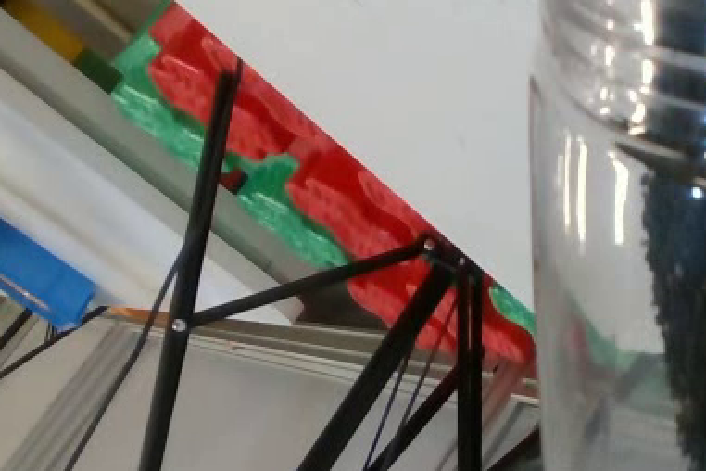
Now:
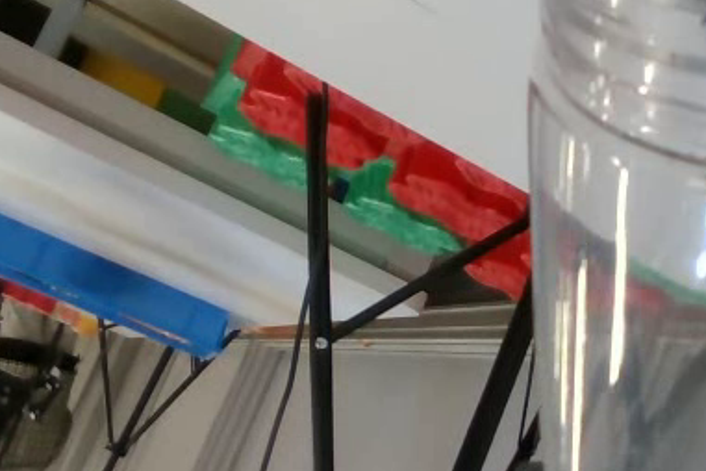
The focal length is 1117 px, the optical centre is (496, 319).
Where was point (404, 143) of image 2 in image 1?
[311, 144]
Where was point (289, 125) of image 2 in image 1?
[197, 100]
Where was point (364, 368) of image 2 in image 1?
[222, 370]
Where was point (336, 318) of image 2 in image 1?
[200, 304]
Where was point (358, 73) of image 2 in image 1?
[274, 55]
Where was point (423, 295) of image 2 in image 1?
[297, 305]
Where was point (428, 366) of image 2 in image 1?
[292, 380]
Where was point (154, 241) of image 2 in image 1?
[33, 194]
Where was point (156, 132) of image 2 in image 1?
[57, 80]
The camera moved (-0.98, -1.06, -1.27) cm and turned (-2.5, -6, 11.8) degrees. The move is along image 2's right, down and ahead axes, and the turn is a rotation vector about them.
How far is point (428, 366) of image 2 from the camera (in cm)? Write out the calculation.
In image 1: (292, 380)
Lens distortion: small
Corrected for the turn = (292, 380) rotated by (2.5, 6, -11.8) degrees = (422, 359)
Shift in y = 359 - 366 = -7 px, too small to triangulate
Depth ≈ 193.0 cm
